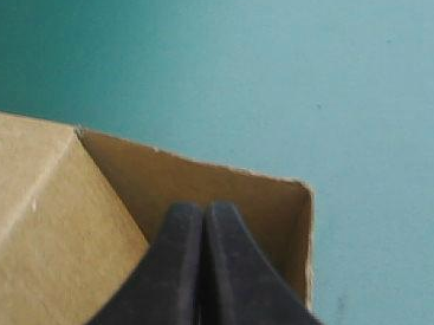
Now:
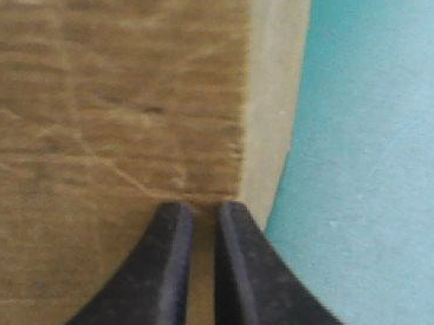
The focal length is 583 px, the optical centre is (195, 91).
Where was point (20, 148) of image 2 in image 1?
out of view
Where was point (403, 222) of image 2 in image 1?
hidden
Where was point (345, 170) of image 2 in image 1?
hidden
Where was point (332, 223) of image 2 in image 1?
hidden
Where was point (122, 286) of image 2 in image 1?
on the gripper
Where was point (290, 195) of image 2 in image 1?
hidden
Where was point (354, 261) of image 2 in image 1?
out of view
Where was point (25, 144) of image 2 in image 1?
out of view
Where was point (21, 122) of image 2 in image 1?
out of view
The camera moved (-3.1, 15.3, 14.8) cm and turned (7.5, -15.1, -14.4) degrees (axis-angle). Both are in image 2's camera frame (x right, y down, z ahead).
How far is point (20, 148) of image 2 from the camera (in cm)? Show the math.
Match in image 1: out of view, so can't triangulate
Depth ≈ 11.3 cm
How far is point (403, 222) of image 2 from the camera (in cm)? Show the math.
Match in image 1: hidden, so can't triangulate
Depth ≈ 22.9 cm
